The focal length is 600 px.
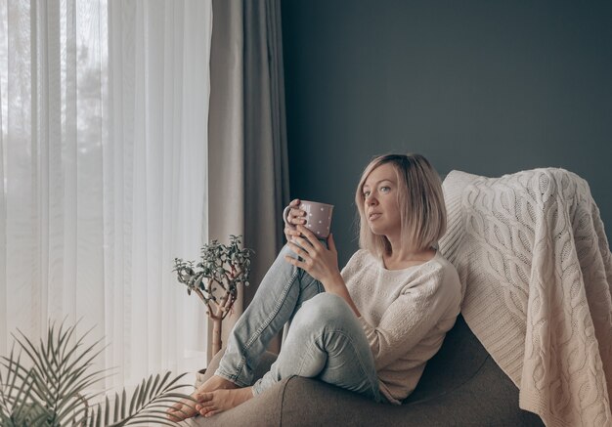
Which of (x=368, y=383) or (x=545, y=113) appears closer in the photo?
(x=368, y=383)

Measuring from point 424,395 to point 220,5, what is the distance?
189cm

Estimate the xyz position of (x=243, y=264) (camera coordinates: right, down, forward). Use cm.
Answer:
(-23, 19, 221)

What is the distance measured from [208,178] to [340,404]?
1.48m

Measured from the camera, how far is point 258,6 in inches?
110

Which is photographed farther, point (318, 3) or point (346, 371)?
point (318, 3)

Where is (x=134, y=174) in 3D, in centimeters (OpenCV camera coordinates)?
(-64, -15, 223)

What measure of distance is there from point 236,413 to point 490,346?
26.6 inches

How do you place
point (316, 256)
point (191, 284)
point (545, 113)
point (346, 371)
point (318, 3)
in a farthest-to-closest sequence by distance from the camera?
point (318, 3)
point (545, 113)
point (191, 284)
point (316, 256)
point (346, 371)

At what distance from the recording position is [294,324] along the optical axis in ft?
4.73

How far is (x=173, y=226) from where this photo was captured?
245 centimetres

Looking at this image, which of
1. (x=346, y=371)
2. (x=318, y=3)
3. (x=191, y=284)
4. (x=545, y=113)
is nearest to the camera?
(x=346, y=371)

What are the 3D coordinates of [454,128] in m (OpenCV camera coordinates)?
(0.65, -0.37, 2.63)

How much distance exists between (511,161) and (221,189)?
125 centimetres

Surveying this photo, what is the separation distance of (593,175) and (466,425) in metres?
1.38

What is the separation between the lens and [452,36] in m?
2.64

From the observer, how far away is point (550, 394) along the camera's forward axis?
1.44 metres

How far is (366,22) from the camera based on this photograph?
2.87m

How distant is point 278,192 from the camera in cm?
288

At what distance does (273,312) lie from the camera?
1.68 metres

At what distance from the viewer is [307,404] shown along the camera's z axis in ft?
4.34

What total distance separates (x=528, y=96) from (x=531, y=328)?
1325mm

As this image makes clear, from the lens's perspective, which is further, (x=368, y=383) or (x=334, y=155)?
(x=334, y=155)
